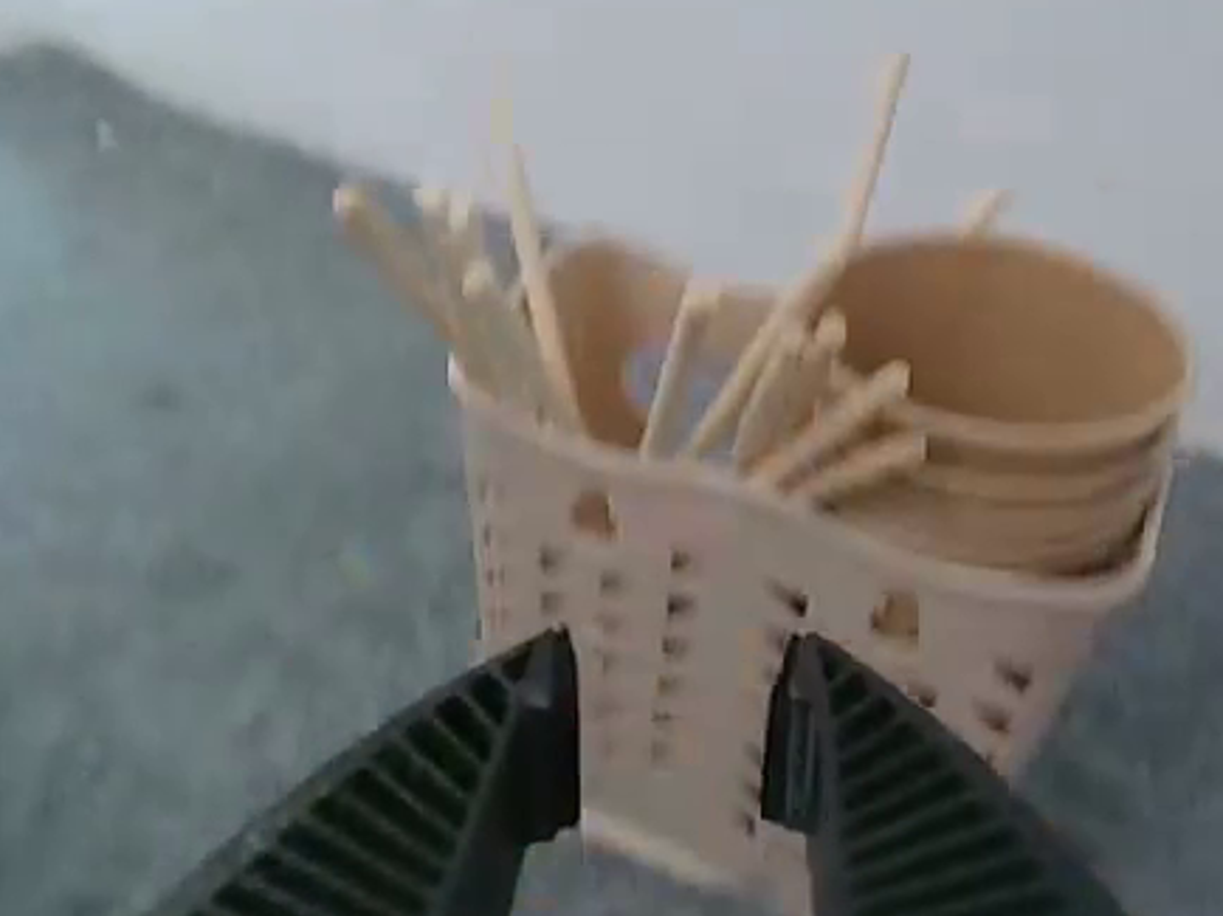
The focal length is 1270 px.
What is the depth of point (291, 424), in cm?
48.3
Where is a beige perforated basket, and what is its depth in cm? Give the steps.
Pixel: (677, 570)
Edge pixels: (468, 483), (1043, 729)
Span in the image = √((1043 - 468)² + (729 - 483)²) = 625 px
Real span ≈ 13.5 cm
Depth = focal length × real span / span in the image = 1270 × 13.5 / 625 = 27.4 cm
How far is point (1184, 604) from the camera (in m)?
0.454
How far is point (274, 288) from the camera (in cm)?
55.1
